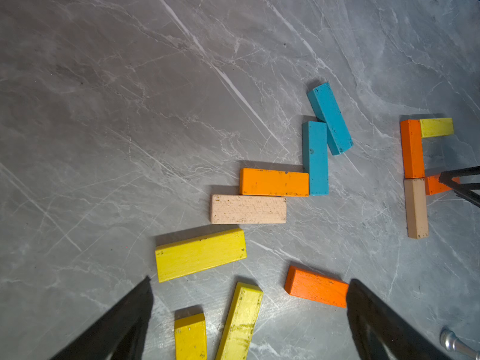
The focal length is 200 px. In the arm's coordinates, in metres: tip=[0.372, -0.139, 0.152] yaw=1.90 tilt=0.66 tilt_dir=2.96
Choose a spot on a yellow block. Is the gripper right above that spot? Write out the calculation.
Yellow block: pixel (184, 258)
Where the gripper would land: (210, 240)
Gap right in the picture ≈ -0.025 m
Gap up in the picture ≈ -0.014 m
Picture right, in the arm's axes = (cos(yaw), sin(yaw)) = (cos(1.90), sin(1.90)) = (-0.323, 0.946)
Picture up, in the arm's axes = (-sin(yaw), cos(yaw)) = (-0.946, -0.323)
Move = gap right × picture right + gap up × picture up = -0.025 × (-0.323, 0.946) + (-0.014) × (-0.946, -0.323) = (0.021, -0.019) m
New position = tip + move = (0.372, -0.139) + (0.021, -0.019) = (0.393, -0.158) m
Distance to move = √(0.021² + (-0.019)²) = 0.028 m
Lined up (within 0.02 m)? 0.028 ≥ 0.02, so no
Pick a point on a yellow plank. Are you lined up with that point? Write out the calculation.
Yellow plank: pixel (188, 328)
Where the gripper would land: (210, 240)
Gap right in the picture ≈ -0.019 m
Gap up in the picture ≈ -0.077 m
Picture right, in the arm's axes = (cos(yaw), sin(yaw)) = (cos(1.90), sin(1.90)) = (-0.323, 0.946)
Picture up, in the arm's axes = (-sin(yaw), cos(yaw)) = (-0.946, -0.323)
Move = gap right × picture right + gap up × picture up = -0.019 × (-0.323, 0.946) + (-0.077) × (-0.946, -0.323) = (0.079, 0.007) m
New position = tip + move = (0.372, -0.139) + (0.079, 0.007) = (0.451, -0.132) m
Distance to move = √(0.079² + 0.007²) = 0.079 m
Lined up (within 0.02 m)? 0.079 ≥ 0.02, so no
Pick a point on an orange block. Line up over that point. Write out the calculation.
Orange block: pixel (308, 285)
Where the gripper would land: (210, 240)
Gap right in the picture ≈ 0.118 m
Gap up in the picture ≈ -0.058 m
Picture right, in the arm's axes = (cos(yaw), sin(yaw)) = (cos(1.90), sin(1.90)) = (-0.323, 0.946)
Picture up, in the arm's axes = (-sin(yaw), cos(yaw)) = (-0.946, -0.323)
Move = gap right × picture right + gap up × picture up = 0.118 × (-0.323, 0.946) + (-0.058) × (-0.946, -0.323) = (0.017, 0.130) m
New position = tip + move = (0.372, -0.139) + (0.017, 0.130) = (0.389, -0.009) m
Distance to move = √(0.017² + 0.130²) = 0.131 m
Lined up before moving (within 0.02 m)? 0.131 ≥ 0.02, so no
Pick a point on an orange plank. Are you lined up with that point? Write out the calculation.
Orange plank: pixel (412, 151)
Where the gripper would land: (210, 240)
Gap right in the picture ≈ 0.318 m
Gap up in the picture ≈ 0.109 m
Picture right, in the arm's axes = (cos(yaw), sin(yaw)) = (cos(1.90), sin(1.90)) = (-0.323, 0.946)
Picture up, in the arm's axes = (-sin(yaw), cos(yaw)) = (-0.946, -0.323)
Move = gap right × picture right + gap up × picture up = 0.318 × (-0.323, 0.946) + 0.109 × (-0.946, -0.323) = (-0.206, 0.266) m
New position = tip + move = (0.372, -0.139) + (-0.206, 0.266) = (0.166, 0.127) m
Distance to move = √((-0.206)² + 0.266²) = 0.336 m
Lined up (within 0.02 m)? 0.336 ≥ 0.02, so no
